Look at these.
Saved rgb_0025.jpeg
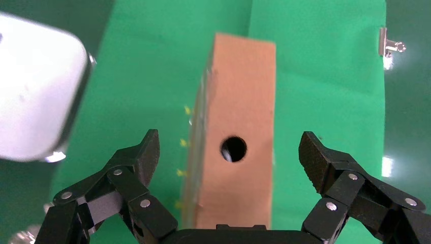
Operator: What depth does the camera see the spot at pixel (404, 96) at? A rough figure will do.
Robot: 19 inches.
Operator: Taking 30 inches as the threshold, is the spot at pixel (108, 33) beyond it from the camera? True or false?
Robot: False.
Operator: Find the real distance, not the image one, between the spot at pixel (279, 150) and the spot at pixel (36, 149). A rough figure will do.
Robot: 17 inches.
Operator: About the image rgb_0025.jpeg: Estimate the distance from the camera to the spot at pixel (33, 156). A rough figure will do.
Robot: 15 inches.
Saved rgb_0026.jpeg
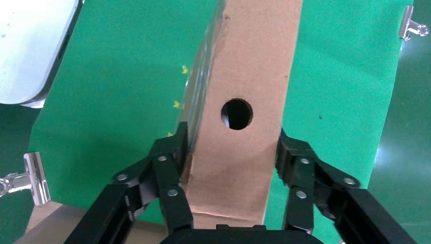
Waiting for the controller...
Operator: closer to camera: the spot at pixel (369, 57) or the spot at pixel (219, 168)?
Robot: The spot at pixel (219, 168).
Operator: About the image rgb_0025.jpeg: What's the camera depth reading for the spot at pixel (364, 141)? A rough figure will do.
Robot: 18 inches.
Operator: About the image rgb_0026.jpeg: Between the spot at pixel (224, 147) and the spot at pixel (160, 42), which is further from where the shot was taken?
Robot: The spot at pixel (160, 42).
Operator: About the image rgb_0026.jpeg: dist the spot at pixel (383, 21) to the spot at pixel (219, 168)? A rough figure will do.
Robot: 21 inches.
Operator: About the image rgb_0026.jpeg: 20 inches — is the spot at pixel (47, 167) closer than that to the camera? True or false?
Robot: True.
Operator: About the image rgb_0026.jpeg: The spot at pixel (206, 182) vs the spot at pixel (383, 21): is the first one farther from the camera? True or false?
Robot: False.
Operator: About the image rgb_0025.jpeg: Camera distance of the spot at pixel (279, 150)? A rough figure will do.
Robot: 17 inches.
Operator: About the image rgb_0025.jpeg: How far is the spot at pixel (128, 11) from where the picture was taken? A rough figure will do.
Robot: 17 inches.
